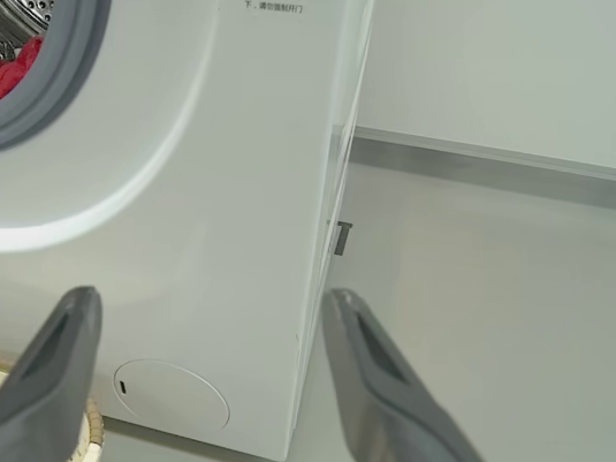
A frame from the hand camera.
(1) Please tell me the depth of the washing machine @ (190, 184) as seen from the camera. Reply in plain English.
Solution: 33.2 cm from the camera.
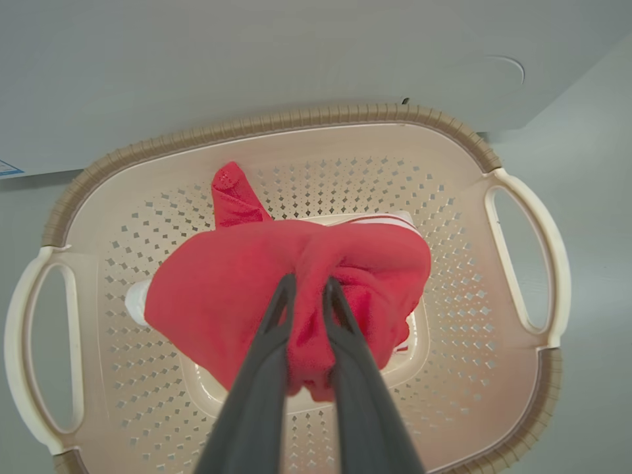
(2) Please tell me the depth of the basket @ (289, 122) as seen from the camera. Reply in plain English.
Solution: 19.6 cm from the camera.
